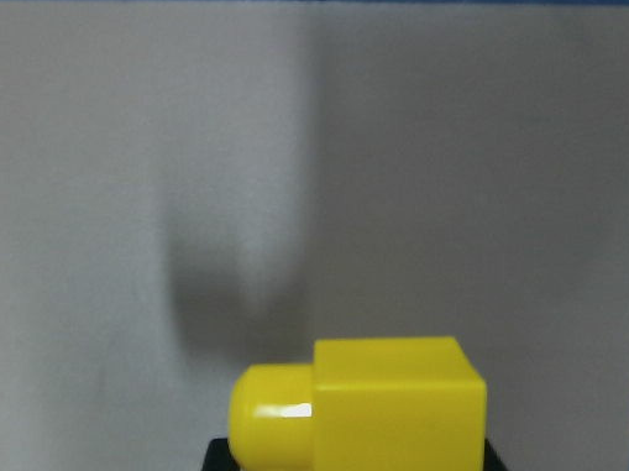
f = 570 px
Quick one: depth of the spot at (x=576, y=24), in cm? about 18.6 cm
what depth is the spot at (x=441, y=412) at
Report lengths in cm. about 12.6 cm
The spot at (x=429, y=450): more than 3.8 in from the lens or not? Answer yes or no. yes
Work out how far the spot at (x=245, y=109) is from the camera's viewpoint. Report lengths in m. about 0.192 m
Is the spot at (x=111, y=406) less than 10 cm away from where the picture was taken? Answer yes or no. no
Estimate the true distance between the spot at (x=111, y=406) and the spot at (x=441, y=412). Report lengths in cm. about 13.2 cm
